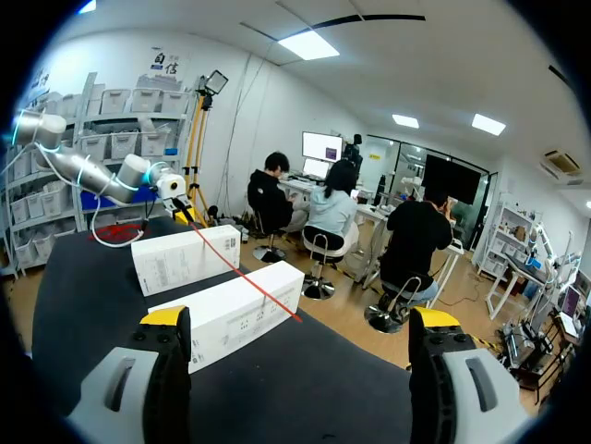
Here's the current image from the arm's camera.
Q1. Point to any boxes.
A1. (235, 310)

